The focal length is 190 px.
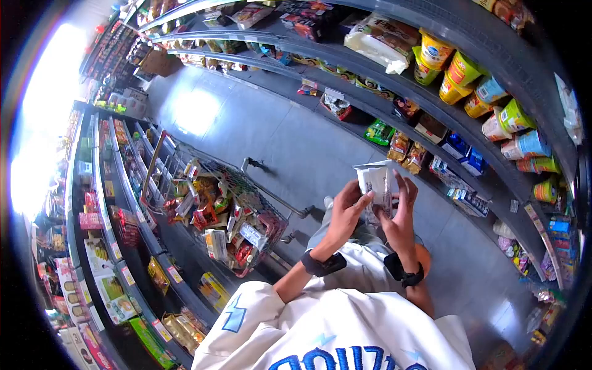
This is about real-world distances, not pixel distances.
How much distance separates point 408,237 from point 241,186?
0.839 meters

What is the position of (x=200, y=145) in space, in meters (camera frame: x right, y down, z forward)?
(-1.287, -0.535, 2.079)

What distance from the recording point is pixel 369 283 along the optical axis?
0.366 m

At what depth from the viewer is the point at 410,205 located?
0.316 metres

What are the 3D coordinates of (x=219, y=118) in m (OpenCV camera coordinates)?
(-1.014, -0.847, 2.017)

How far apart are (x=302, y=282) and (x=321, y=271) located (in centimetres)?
5.6

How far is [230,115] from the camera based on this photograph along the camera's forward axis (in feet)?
6.429

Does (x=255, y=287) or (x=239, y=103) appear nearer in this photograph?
(x=255, y=287)

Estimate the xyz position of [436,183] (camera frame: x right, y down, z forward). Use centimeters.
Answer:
(90.8, -2.8, 105.3)

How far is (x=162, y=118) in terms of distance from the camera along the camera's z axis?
236.4 centimetres

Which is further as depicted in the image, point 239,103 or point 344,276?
point 239,103

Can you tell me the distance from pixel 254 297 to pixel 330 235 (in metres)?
0.177

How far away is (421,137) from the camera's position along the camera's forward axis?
724mm

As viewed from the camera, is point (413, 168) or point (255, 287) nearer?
point (255, 287)

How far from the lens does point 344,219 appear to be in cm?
32.0

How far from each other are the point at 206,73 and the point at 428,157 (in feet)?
8.100

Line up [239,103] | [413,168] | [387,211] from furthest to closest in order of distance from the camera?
[239,103] → [413,168] → [387,211]

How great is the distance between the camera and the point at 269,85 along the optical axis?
4.810 feet

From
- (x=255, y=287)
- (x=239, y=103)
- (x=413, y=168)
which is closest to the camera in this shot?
(x=255, y=287)

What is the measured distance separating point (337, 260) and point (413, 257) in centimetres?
16.2

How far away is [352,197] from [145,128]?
9.855 ft

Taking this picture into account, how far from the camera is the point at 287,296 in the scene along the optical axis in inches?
13.35

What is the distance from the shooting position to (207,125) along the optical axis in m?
2.087
